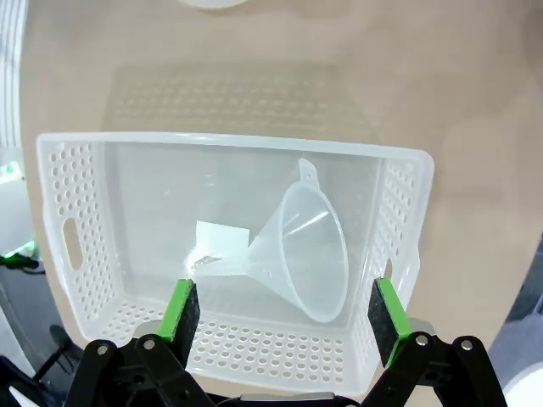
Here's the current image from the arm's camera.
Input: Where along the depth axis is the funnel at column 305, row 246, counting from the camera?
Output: The distance between the lens and the funnel at column 305, row 246 is 27.1 cm.
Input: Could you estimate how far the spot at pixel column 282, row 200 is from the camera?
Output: The spot at pixel column 282, row 200 has a depth from the camera of 26.1 cm.
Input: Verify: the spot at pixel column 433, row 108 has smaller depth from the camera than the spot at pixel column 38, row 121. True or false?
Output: True.
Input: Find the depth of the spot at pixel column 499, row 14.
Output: The camera is separated from the spot at pixel column 499, row 14 by 17.4 cm.
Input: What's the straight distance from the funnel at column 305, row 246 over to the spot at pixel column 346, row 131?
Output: From the funnel at column 305, row 246 to the spot at pixel column 346, row 131 it is 10.6 cm.
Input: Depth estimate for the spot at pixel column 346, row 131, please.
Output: In camera coordinates, the spot at pixel column 346, row 131 has a depth of 23.3 cm.
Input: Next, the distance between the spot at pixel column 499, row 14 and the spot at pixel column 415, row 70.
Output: distance from the spot at pixel column 499, row 14 to the spot at pixel column 415, row 70 is roughly 10.8 cm
